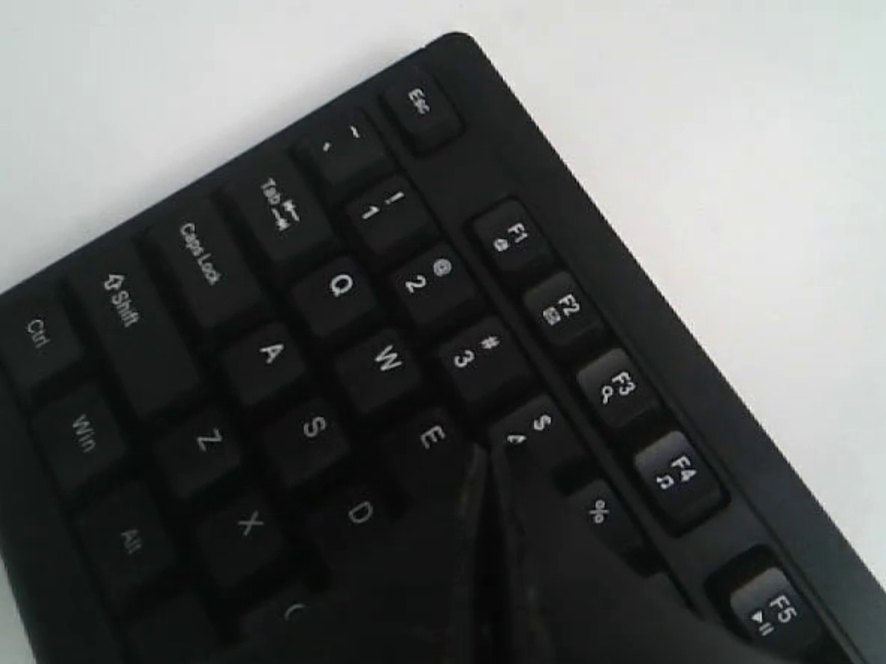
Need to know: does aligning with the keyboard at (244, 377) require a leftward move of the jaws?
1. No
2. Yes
2. Yes
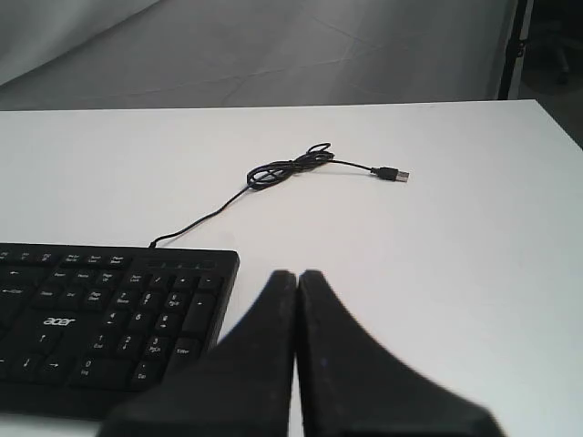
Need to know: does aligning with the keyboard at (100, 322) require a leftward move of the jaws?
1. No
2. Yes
2. Yes
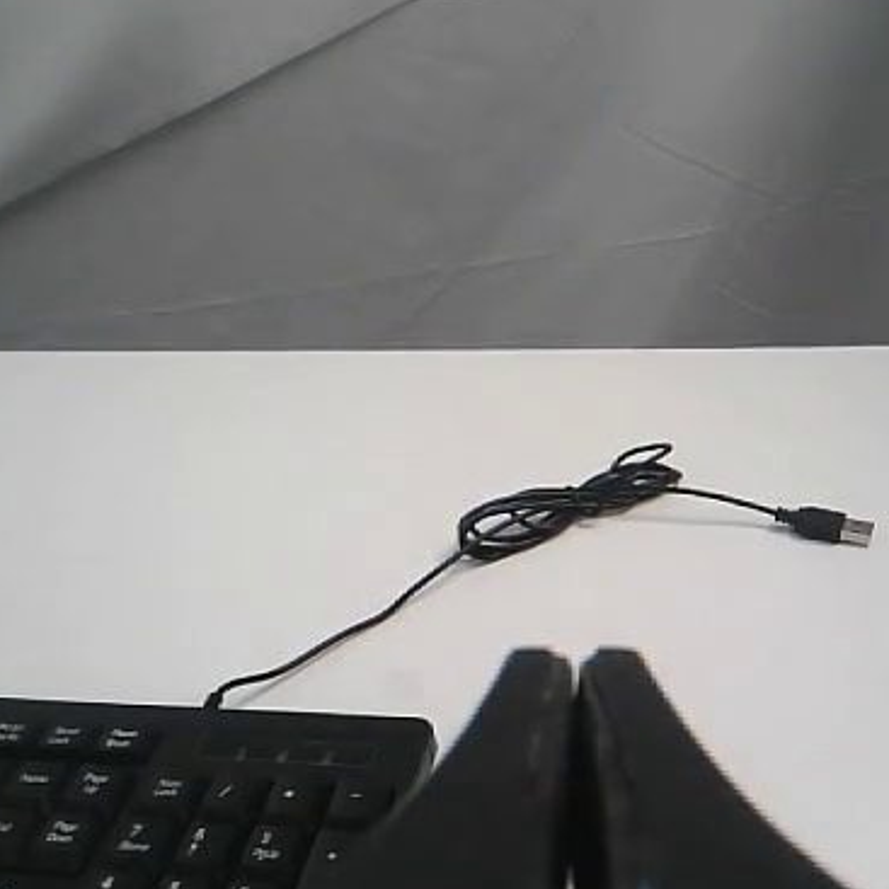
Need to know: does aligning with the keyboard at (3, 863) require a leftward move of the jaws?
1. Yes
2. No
1. Yes
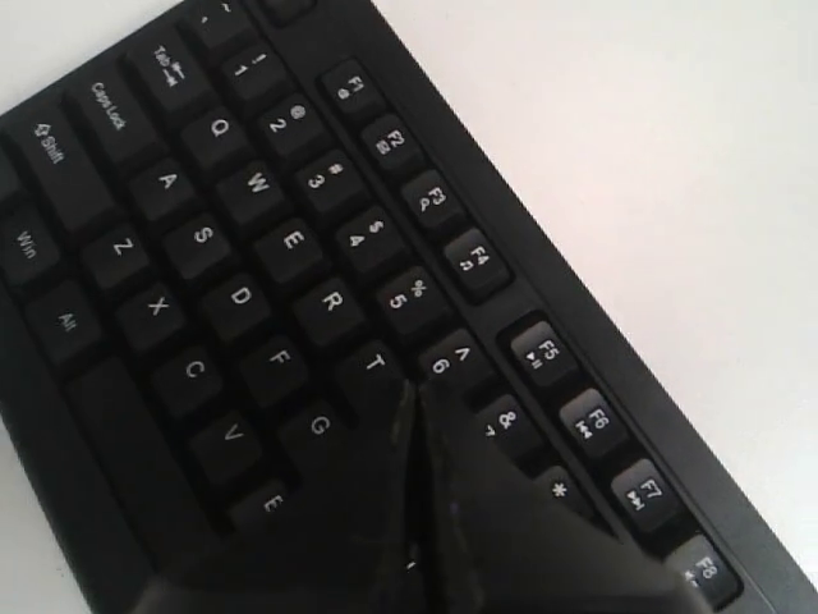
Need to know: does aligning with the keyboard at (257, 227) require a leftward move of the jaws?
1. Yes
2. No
1. Yes
